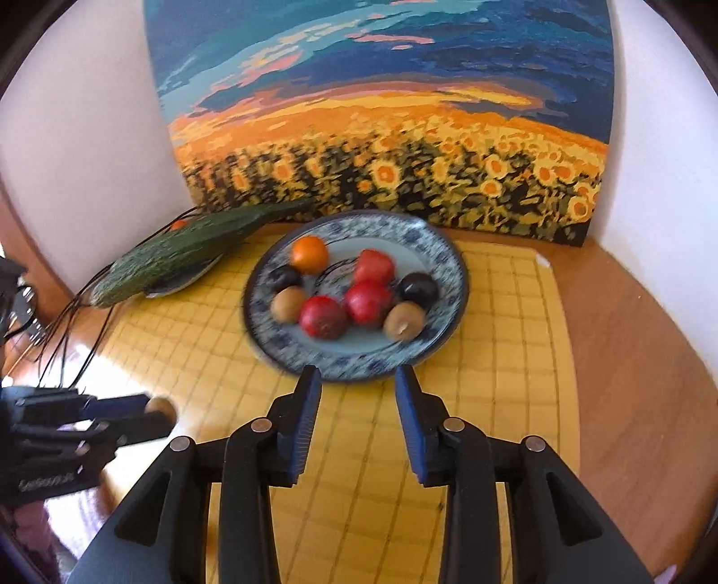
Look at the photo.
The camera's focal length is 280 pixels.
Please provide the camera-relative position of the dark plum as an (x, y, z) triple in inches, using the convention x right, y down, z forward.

(-2.2, -0.6, 8.0)

